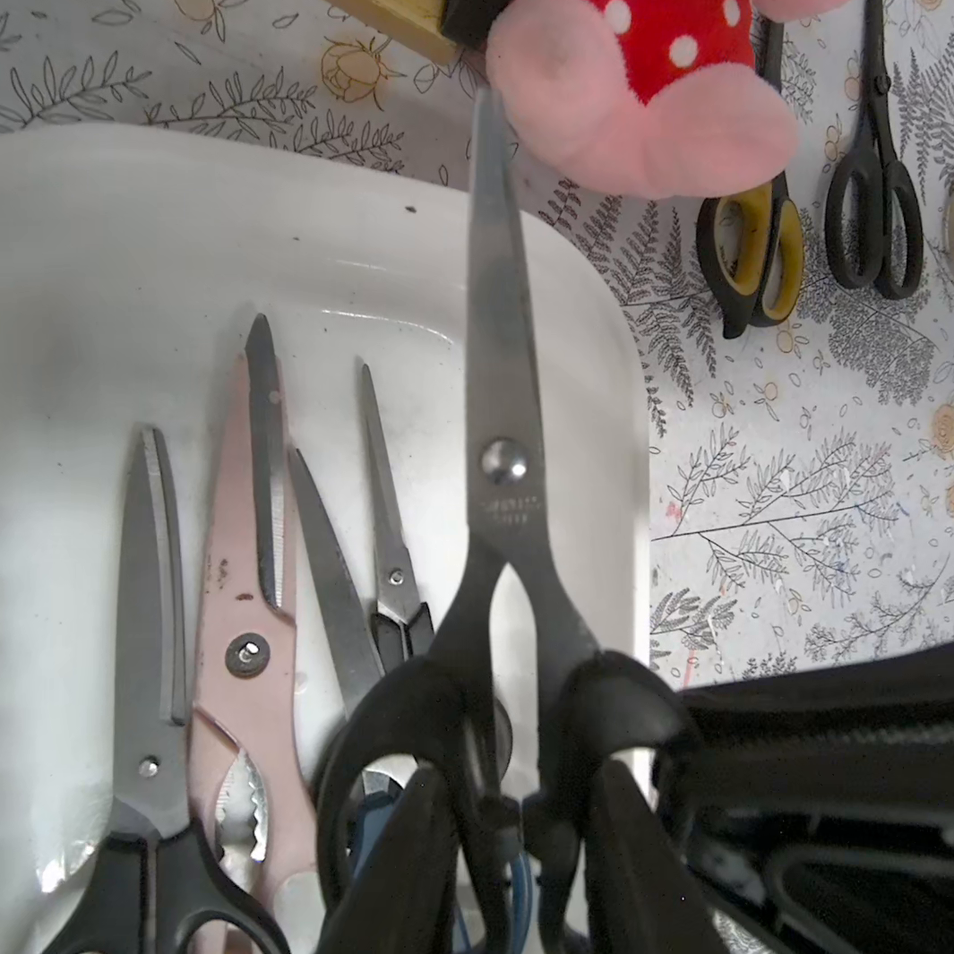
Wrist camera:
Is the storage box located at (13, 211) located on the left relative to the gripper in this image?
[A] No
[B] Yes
B
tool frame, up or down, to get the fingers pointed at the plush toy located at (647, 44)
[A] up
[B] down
A
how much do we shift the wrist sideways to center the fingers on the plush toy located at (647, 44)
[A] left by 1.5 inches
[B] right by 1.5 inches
B
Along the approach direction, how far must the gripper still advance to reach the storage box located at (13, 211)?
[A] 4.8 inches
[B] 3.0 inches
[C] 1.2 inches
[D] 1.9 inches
D
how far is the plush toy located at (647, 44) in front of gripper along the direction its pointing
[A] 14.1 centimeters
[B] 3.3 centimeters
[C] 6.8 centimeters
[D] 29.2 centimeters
A
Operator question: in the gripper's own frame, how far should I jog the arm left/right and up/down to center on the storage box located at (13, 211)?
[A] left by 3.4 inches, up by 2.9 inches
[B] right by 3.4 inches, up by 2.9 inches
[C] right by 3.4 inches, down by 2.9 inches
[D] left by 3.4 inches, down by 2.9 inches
A
